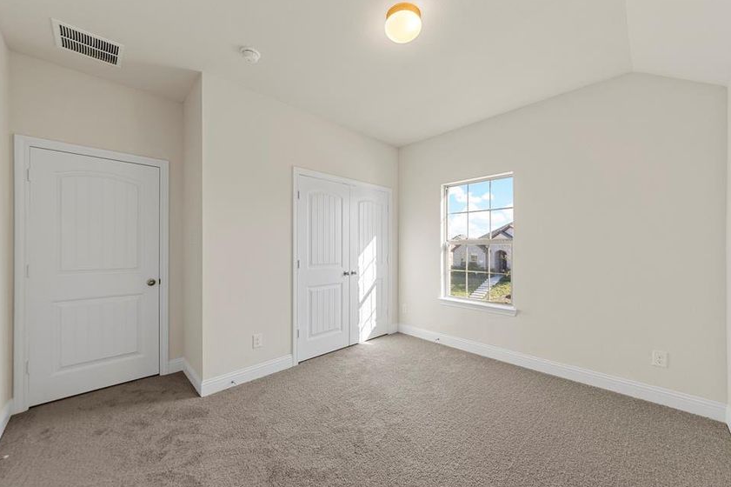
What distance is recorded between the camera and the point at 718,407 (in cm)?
210

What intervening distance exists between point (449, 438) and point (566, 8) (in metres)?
2.72

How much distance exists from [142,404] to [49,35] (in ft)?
8.78

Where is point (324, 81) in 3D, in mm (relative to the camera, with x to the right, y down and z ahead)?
(-351, -1403, 2699)

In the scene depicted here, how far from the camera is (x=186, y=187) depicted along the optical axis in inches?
117

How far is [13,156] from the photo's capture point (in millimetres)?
2304

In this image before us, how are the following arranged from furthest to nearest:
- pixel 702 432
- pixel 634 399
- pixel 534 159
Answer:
1. pixel 534 159
2. pixel 634 399
3. pixel 702 432

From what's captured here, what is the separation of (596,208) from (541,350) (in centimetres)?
141

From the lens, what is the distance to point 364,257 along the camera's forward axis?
3923mm

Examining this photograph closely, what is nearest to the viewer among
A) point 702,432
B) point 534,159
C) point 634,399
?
point 702,432

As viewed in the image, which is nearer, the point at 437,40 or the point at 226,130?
the point at 437,40

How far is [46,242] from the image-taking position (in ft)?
7.99

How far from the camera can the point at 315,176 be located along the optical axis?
3360mm

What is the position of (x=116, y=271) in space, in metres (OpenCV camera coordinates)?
(-2.15, 0.25, 2.74)

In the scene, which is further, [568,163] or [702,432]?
[568,163]

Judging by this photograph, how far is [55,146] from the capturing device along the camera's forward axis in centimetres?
246

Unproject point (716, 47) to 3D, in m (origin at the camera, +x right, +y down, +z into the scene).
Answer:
(2.09, -1.17, 1.80)

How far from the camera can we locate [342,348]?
3.64m

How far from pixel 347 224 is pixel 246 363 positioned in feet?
5.88

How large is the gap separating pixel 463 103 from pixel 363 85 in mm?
1034

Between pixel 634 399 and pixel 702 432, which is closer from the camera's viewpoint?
pixel 702 432

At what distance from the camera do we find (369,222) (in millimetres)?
3984

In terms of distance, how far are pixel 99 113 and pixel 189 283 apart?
1596 millimetres
